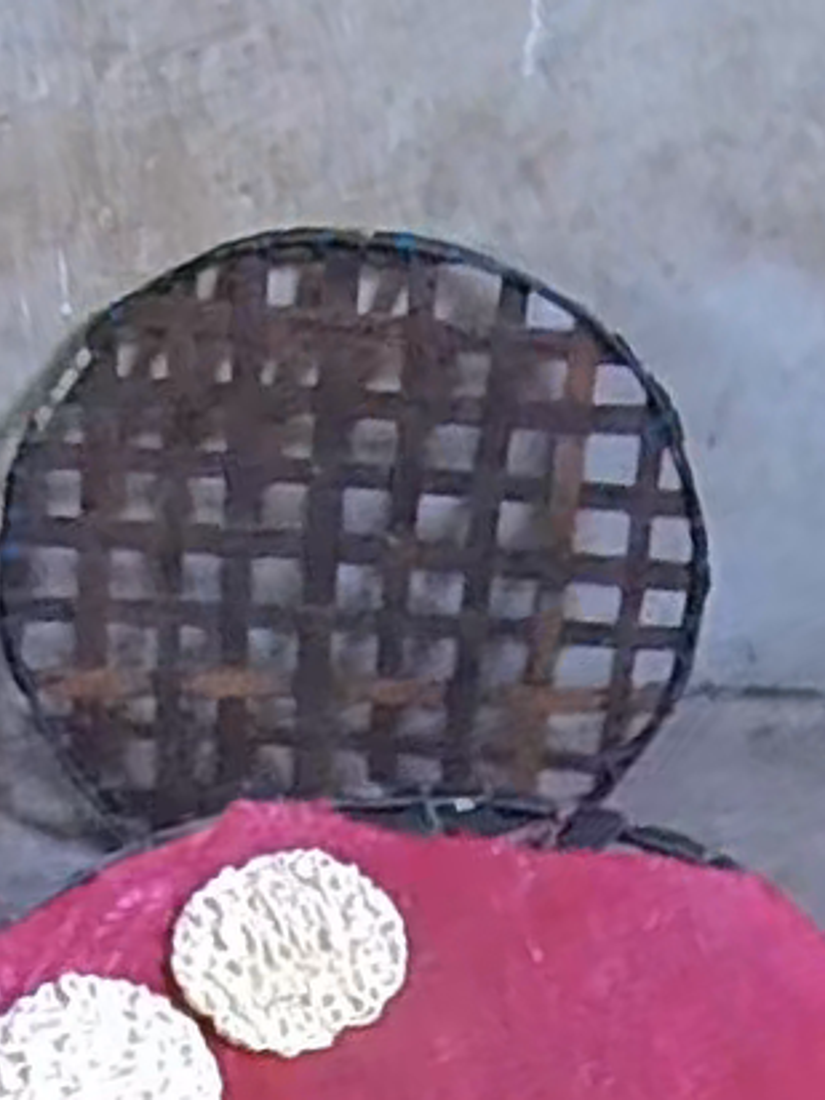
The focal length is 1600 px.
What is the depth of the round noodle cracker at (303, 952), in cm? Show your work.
Edge pixels: (170, 953), (409, 952)
Physical span: about 8.3 cm
Span in the image = sqrt((409 - 170)^2 + (953 - 952)^2) = 239 px
Distance = focal length * physical span / span in the image = 1600 * 8.3 / 239 = 55.6 cm
